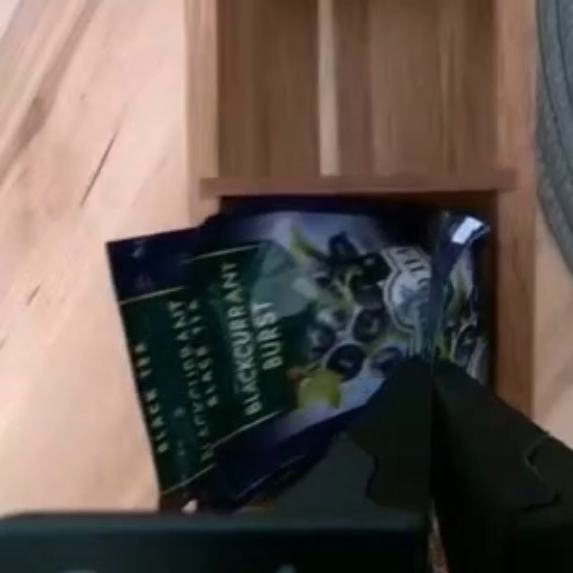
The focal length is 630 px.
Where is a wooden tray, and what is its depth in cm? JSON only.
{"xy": [359, 27], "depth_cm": 17.8}
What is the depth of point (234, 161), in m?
0.147
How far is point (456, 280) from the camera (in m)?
0.133
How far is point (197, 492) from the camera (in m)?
0.133
